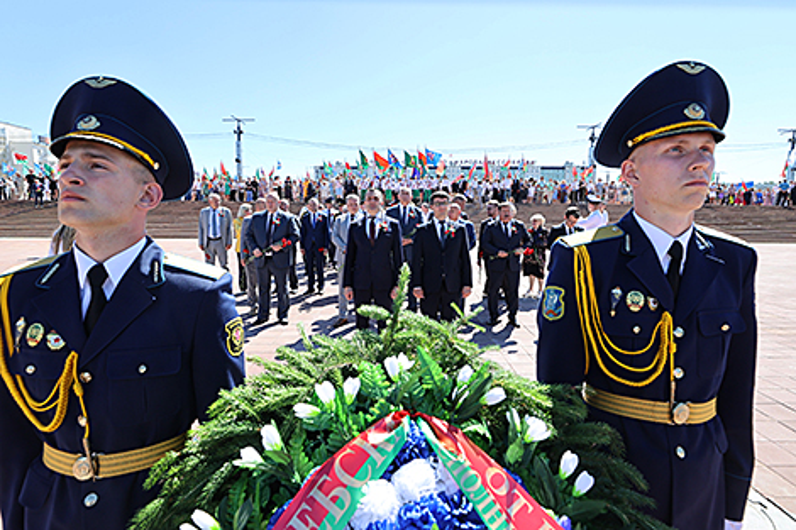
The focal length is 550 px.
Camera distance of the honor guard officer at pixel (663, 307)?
1.22 meters.
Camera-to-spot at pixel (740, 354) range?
1.27 meters.
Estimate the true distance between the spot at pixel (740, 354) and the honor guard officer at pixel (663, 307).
0.24 meters.
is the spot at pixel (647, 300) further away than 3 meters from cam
No.
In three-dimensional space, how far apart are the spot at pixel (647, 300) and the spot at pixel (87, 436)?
1.20 meters.
